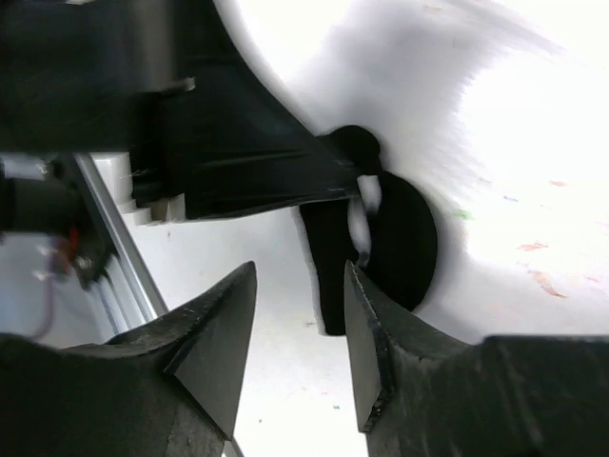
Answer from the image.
Could you estimate how far the spot at pixel [277, 400] is from the camera? Give it in meters.

0.24 meters

How far away does the spot at pixel [499, 116] sit from the point where this was shot? Give it in meters.

0.16 meters

Along the viewing direction, how far away is the spot at pixel [310, 302]? Give it in meters.

0.22 meters

